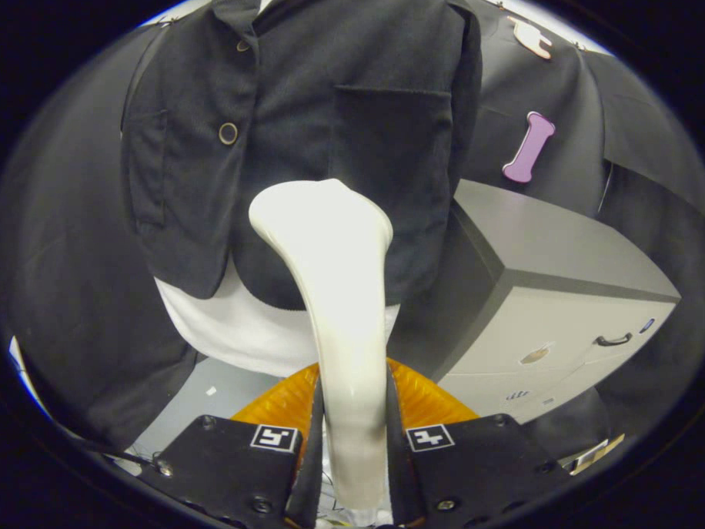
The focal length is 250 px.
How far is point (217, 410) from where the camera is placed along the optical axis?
2.819 ft

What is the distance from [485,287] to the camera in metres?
0.168

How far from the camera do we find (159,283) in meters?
0.290

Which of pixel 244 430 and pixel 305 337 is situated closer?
pixel 244 430

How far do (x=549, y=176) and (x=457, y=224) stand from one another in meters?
0.742

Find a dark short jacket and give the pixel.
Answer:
(321, 122)

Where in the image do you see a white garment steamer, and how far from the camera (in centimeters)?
(337, 292), 12.3 centimeters

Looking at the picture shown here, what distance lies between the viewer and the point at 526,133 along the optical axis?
0.524 metres

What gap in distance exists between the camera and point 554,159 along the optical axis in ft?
1.866

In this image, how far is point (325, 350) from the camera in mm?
115

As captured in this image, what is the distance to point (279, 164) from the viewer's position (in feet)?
0.625

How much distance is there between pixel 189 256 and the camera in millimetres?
238

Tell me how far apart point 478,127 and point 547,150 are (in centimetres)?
30.8

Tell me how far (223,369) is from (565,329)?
1.389 metres

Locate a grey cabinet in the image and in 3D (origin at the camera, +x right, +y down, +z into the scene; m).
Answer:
(552, 292), at (0.159, 0.024, 0.153)

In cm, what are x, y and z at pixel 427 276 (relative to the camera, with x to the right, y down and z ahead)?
(7.7, 1.4, 25.1)

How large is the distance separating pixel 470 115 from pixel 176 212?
0.332m

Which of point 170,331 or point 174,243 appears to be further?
point 170,331

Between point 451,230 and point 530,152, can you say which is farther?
point 530,152

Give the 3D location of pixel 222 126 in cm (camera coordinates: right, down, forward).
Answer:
(-11.4, -14.0, 16.8)
